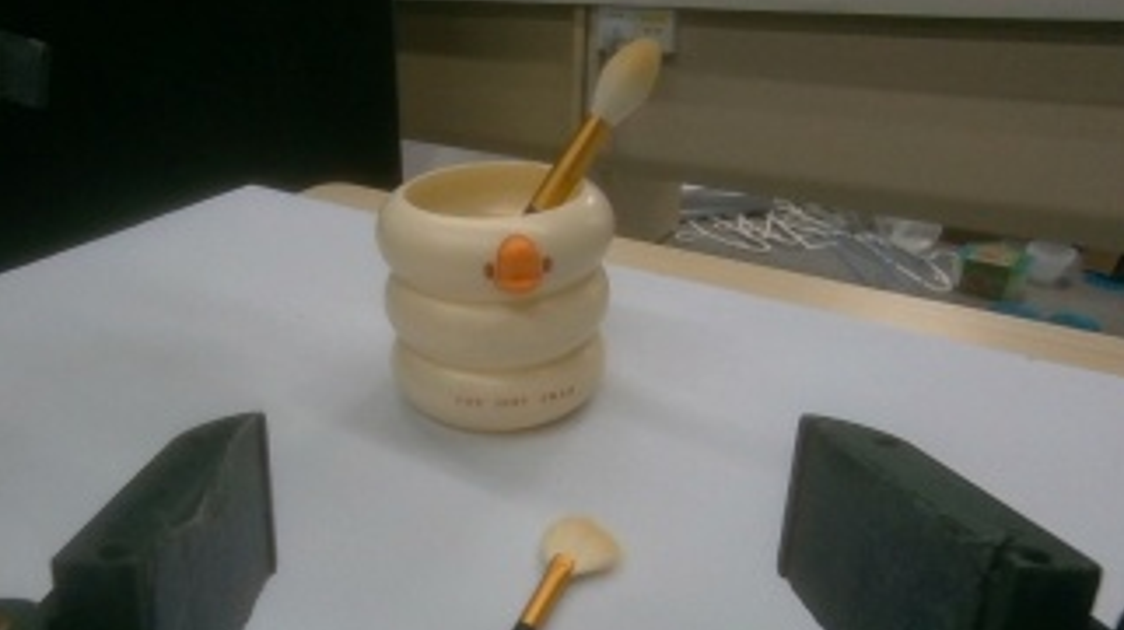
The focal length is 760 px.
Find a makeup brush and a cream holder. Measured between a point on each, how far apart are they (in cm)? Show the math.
Makeup brush: at (579, 551), depth ≈ 27.2 cm
Cream holder: at (498, 285), depth ≈ 29.5 cm
Offset across the image ≈ 10.2 cm
Depth offset = 29.5 - 27.2 = 2.3 cm
Straight-line distance = √(offset across the image² + depth offset²) = √(10.2² + 2.3²) = 10.5 cm
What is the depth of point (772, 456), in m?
0.32
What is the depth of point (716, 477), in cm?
31.3
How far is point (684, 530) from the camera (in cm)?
28.8
